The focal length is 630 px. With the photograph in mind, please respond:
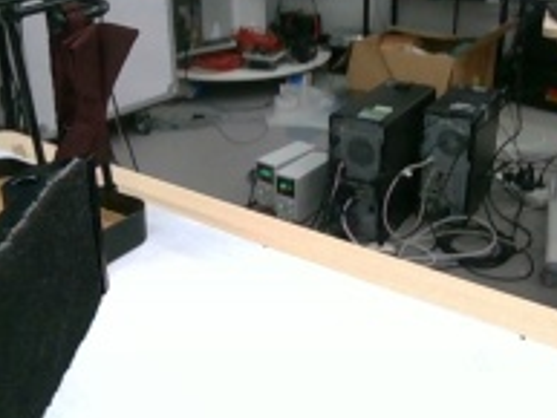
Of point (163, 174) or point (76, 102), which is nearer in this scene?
point (76, 102)

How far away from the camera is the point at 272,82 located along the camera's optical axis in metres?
3.249

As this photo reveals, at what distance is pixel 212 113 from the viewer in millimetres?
2913

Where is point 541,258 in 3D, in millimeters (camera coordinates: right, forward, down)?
(706, 1692, 130)

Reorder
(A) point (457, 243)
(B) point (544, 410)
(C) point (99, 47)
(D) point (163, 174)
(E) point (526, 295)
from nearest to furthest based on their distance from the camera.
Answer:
1. (B) point (544, 410)
2. (C) point (99, 47)
3. (E) point (526, 295)
4. (A) point (457, 243)
5. (D) point (163, 174)

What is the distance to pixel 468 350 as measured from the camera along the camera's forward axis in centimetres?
38.3

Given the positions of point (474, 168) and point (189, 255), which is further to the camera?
point (474, 168)

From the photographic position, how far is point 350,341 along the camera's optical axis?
15.47 inches

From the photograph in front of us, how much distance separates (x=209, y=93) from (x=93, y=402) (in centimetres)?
294.1

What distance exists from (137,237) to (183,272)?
55 mm

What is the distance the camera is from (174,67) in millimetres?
2773

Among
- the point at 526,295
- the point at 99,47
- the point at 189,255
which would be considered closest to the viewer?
the point at 99,47

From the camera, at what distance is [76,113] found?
0.428m

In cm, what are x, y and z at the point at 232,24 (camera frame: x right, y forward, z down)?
(-24.1, 321.8, -96.6)

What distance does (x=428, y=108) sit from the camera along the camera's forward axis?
70.42 inches

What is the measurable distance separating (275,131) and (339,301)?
228.2 cm

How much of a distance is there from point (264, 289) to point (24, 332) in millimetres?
372

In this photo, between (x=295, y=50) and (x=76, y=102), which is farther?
(x=295, y=50)

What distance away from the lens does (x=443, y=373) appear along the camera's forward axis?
365 millimetres

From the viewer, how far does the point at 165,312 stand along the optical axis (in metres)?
0.424

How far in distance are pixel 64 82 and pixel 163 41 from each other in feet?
7.782

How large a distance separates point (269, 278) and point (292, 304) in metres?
0.036

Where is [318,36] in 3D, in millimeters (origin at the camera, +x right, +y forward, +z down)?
(225, 3443, -969)
